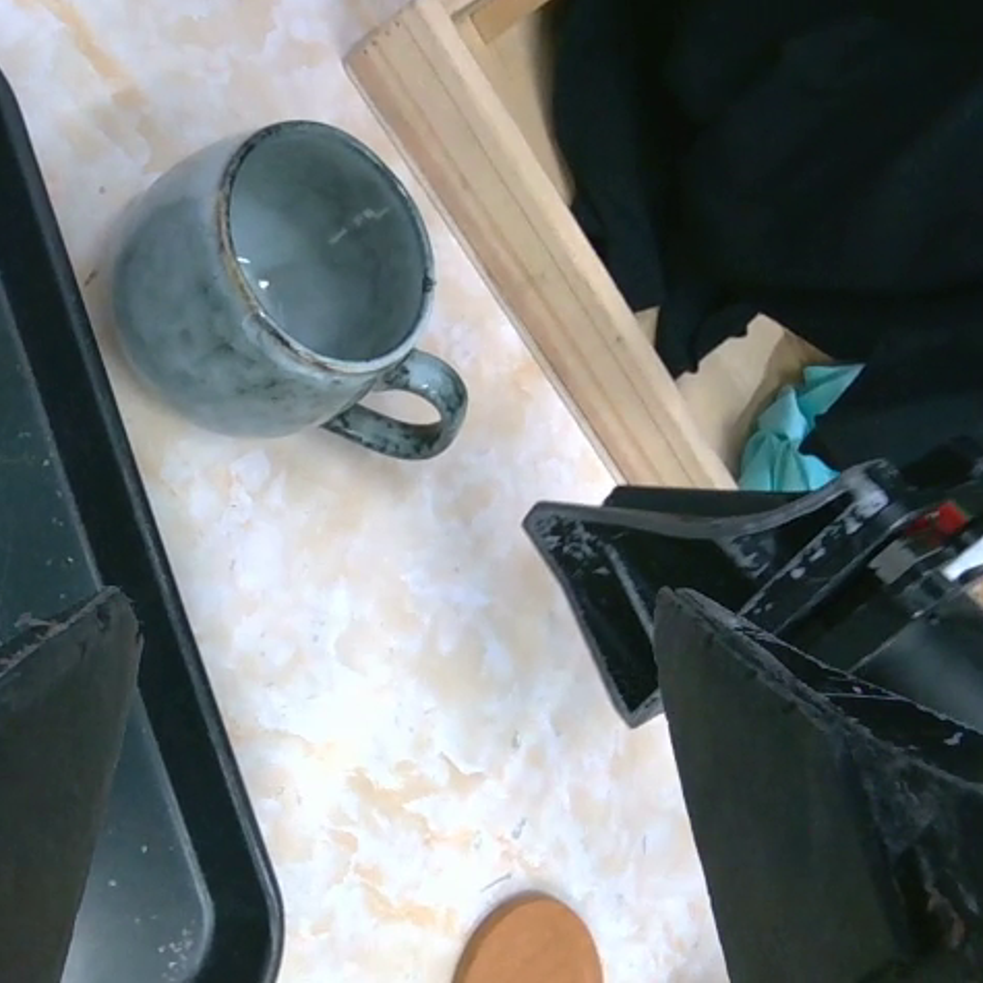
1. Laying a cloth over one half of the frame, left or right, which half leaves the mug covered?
left
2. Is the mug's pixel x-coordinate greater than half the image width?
no
